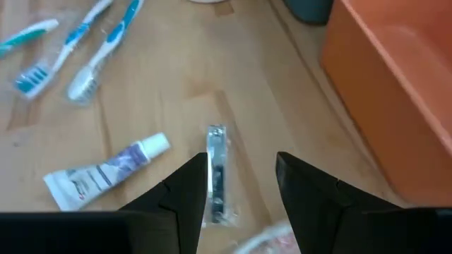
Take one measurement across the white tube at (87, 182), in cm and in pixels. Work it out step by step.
Real span: about 8.3 cm
Endpoints: (52, 196), (153, 158)
Apparent span = sqrt((153 - 52)^2 + (196 - 158)^2) = 108 px
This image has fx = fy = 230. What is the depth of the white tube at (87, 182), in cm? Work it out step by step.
Depth = focal length * real span / apparent span = 230 * 8.3 / 108 = 17.7 cm
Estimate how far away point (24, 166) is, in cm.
20.0
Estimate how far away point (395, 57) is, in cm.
24.2
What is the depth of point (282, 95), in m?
0.227
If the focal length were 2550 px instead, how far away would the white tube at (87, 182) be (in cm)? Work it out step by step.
Depth = focal length * real span / apparent span = 2550 * 8.3 / 108 = 196.0 cm
